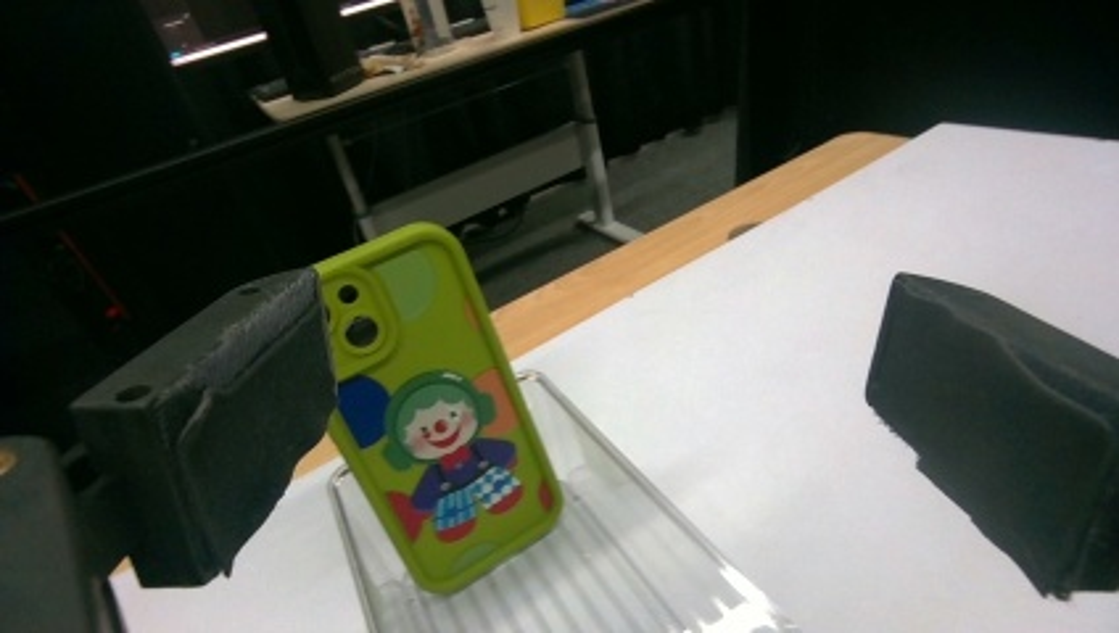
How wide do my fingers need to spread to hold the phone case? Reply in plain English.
7.4 cm or so.
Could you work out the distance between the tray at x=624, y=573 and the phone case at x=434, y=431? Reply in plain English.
Around 10.3 cm, point to point.
